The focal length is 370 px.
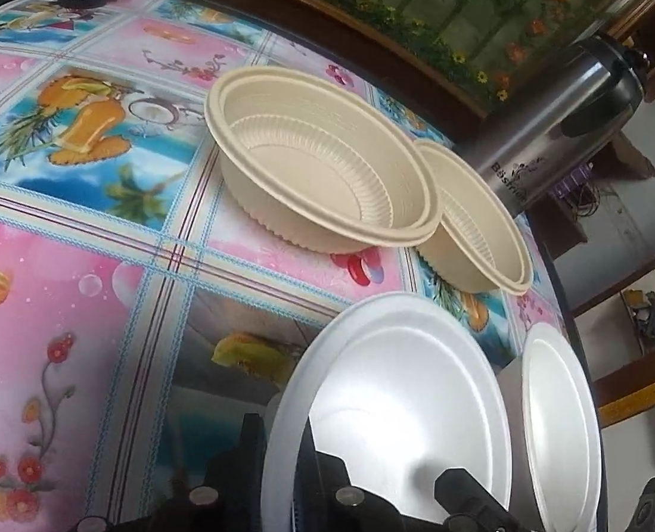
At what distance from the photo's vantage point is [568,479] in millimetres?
195

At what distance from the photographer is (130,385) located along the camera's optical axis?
0.360ft

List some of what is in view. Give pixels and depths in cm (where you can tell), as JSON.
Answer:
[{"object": "white plate", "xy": [400, 396], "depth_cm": 15.4}, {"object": "desk", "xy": [1, 307], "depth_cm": 9.4}, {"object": "small bowl", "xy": [477, 223], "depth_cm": 32.9}, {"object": "big bowl", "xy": [316, 164], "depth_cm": 24.7}, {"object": "steel flask", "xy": [561, 123]}]

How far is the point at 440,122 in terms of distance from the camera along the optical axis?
0.551 m

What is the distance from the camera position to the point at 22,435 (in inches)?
3.05

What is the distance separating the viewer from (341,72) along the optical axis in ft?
1.377

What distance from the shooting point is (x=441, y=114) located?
1.160 meters

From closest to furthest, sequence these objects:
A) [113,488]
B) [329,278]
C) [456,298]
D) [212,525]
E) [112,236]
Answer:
[212,525] → [113,488] → [112,236] → [329,278] → [456,298]

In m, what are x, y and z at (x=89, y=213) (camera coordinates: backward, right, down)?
(-0.137, -0.103, -0.028)

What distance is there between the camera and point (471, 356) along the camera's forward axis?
152mm

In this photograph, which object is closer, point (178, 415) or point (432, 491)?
point (178, 415)

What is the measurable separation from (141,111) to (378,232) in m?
0.160

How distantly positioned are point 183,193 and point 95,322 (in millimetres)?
82

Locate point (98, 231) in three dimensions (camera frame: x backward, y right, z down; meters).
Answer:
(-0.135, -0.096, -0.018)

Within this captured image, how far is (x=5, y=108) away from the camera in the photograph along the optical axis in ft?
0.452

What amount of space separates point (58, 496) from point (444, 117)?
1.345m

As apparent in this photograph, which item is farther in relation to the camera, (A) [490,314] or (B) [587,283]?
(B) [587,283]

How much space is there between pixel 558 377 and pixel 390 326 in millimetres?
188
